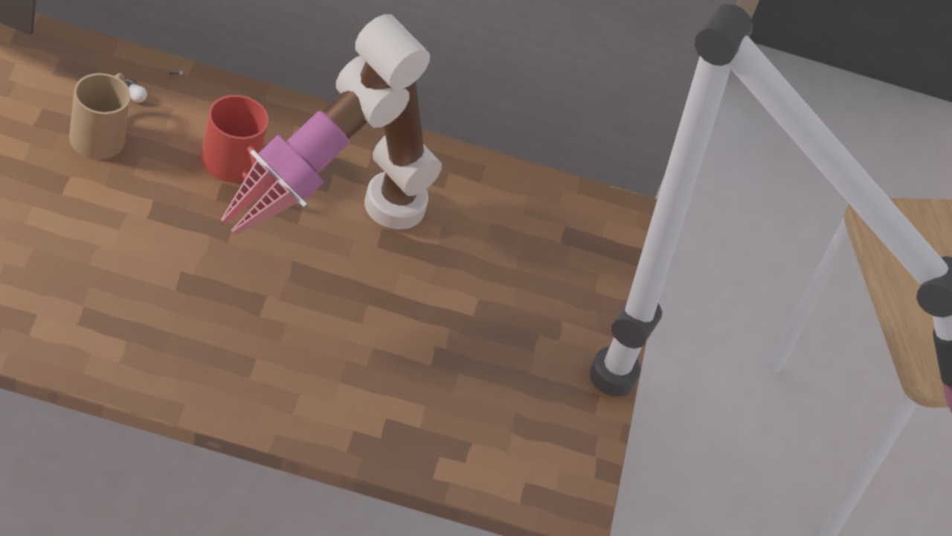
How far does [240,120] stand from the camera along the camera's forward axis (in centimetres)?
318.0

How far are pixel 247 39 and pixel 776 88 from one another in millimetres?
1292

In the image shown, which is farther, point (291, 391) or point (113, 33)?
point (113, 33)

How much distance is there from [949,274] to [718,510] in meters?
1.28

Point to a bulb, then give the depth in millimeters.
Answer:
(136, 91), 3205 millimeters

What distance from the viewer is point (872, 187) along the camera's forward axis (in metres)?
2.62

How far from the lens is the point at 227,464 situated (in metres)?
3.69

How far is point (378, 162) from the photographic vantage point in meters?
3.12

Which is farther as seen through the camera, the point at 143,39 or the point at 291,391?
the point at 143,39

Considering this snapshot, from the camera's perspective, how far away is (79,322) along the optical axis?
2940mm

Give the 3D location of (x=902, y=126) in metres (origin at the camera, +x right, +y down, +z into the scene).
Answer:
(0.911, -0.301, 4.604)

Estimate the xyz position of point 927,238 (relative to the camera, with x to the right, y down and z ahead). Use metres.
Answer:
(0.784, -0.051, 3.738)

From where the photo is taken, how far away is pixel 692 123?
267.6 cm

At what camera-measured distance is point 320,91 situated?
12.081 ft

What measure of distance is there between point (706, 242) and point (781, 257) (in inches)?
6.04

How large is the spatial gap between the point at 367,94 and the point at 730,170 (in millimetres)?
1650

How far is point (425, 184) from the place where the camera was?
312.5cm
